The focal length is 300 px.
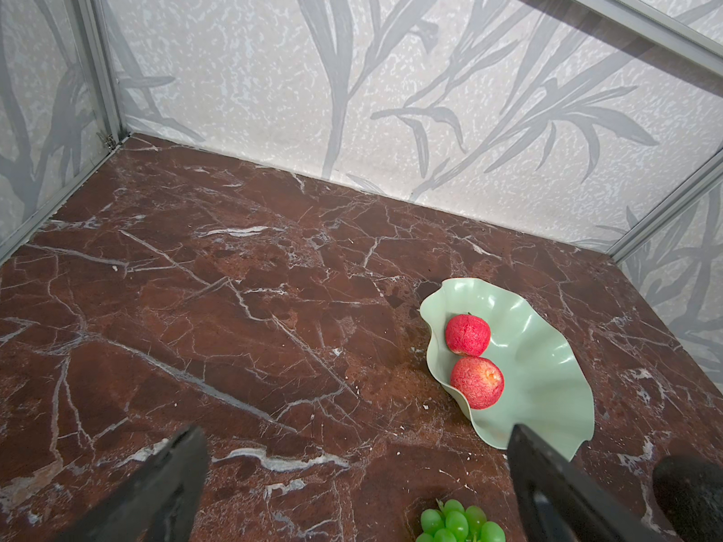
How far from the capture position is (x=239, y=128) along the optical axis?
22.63 inches

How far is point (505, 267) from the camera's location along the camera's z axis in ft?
2.03

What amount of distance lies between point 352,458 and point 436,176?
0.55m

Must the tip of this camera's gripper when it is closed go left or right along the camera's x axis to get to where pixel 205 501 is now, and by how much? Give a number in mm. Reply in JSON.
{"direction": "left", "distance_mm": 127}

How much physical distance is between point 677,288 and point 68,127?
1245mm

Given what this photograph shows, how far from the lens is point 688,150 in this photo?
67.3cm

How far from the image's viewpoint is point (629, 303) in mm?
677

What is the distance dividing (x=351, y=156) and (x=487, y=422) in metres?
0.50

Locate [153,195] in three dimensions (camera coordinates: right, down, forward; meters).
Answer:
(-0.311, -0.106, 0.448)

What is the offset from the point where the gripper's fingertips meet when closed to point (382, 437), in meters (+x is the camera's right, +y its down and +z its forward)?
(0.025, 0.118, 0.235)

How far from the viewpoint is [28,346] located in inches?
11.00

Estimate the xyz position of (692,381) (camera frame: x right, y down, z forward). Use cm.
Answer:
(60.8, 19.1, 56.8)

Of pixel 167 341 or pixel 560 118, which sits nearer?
pixel 167 341

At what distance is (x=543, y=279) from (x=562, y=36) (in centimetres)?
40.6

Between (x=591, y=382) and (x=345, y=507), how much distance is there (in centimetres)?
43.1

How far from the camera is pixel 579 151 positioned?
655 millimetres

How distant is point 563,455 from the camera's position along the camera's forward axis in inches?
12.42

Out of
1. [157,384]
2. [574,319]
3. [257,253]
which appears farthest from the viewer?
[574,319]

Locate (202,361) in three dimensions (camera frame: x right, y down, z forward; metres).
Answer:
(-0.169, 0.090, 0.320)

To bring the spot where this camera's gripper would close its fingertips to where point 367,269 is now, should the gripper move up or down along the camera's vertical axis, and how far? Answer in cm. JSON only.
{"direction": "up", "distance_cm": 5.2}

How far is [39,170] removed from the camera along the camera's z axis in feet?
1.38

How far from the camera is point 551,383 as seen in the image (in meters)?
0.41

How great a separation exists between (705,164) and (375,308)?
32.84 inches

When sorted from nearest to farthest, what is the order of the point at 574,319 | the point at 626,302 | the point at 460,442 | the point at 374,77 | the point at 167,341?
the point at 167,341 < the point at 460,442 < the point at 374,77 < the point at 574,319 < the point at 626,302

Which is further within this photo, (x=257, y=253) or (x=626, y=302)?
(x=626, y=302)

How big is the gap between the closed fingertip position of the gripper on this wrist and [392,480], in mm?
258
